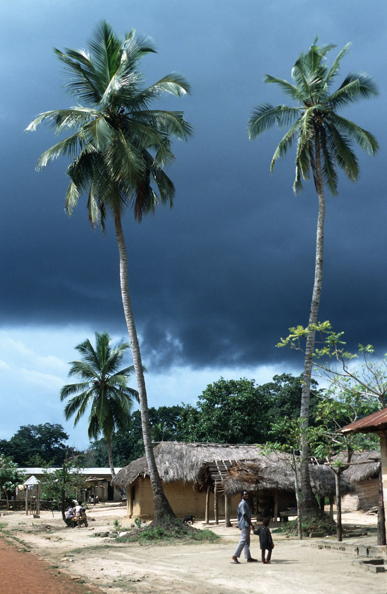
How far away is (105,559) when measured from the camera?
1298 cm

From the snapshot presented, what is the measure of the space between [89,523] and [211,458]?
6.62 m

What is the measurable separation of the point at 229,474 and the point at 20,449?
48442mm

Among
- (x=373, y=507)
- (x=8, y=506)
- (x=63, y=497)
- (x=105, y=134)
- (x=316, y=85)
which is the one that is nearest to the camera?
(x=105, y=134)

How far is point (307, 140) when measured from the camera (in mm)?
19578

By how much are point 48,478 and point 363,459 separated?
1643 cm

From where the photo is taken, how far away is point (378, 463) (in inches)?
1113

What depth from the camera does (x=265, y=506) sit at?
965 inches

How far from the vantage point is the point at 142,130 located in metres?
18.2

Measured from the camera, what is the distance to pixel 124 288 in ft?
61.9

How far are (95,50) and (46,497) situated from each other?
63.0 feet

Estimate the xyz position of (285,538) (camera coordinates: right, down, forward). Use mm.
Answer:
(2990, 7880, 17828)

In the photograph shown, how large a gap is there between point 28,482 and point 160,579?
1015 inches

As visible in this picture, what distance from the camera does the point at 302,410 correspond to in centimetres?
1892

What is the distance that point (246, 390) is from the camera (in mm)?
35594

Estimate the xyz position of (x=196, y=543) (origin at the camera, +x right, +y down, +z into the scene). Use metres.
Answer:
(0.08, 7.28, 16.14)

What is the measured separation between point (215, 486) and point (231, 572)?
12064 mm

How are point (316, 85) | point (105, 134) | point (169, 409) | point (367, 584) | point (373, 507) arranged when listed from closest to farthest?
point (367, 584)
point (105, 134)
point (316, 85)
point (373, 507)
point (169, 409)

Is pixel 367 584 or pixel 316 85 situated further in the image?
pixel 316 85

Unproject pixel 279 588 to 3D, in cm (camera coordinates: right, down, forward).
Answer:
(141, 480, 902)

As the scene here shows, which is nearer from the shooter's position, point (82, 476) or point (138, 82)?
point (138, 82)

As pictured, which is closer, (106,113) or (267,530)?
(267,530)

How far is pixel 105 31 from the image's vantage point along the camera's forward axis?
18.2 metres
